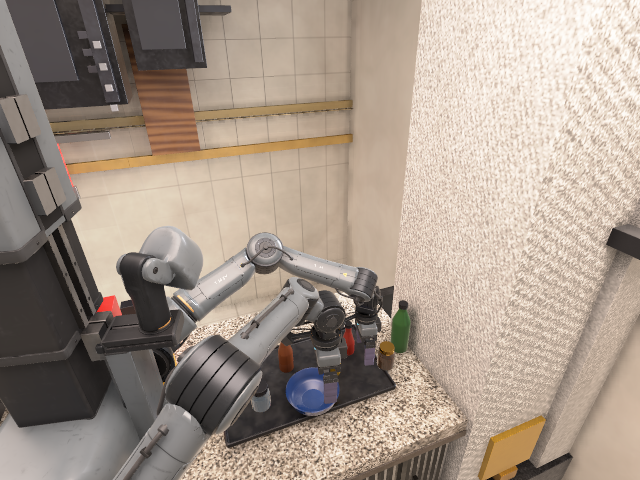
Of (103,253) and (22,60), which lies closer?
(22,60)

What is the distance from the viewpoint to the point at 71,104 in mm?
1754

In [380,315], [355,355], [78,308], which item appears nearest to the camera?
[78,308]

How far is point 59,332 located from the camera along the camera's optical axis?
470mm

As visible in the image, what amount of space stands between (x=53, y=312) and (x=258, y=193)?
2.347 metres

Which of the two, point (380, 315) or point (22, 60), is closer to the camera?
point (22, 60)

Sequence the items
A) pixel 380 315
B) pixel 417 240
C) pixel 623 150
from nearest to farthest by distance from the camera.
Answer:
pixel 623 150, pixel 417 240, pixel 380 315

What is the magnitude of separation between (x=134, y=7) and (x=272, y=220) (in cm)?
160.8

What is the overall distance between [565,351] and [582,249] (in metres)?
0.406

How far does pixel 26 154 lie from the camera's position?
419mm

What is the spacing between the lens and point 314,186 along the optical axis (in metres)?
2.904

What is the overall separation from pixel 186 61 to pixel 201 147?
0.696m

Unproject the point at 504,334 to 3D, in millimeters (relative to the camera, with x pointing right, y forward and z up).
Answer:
(491, 973, -251)

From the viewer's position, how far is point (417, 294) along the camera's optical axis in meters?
1.305

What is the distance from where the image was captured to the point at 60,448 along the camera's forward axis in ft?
1.679

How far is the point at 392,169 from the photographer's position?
7.597ft

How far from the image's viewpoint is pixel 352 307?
1654 mm

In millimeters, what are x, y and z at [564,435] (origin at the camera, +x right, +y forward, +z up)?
(909, 1359, -727)

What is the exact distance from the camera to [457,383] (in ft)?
3.860

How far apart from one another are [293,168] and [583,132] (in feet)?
7.173

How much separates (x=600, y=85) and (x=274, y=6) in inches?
82.67

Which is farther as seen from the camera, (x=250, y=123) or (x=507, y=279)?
(x=250, y=123)

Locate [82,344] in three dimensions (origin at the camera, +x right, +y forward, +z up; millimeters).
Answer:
(-350, 539, -154)
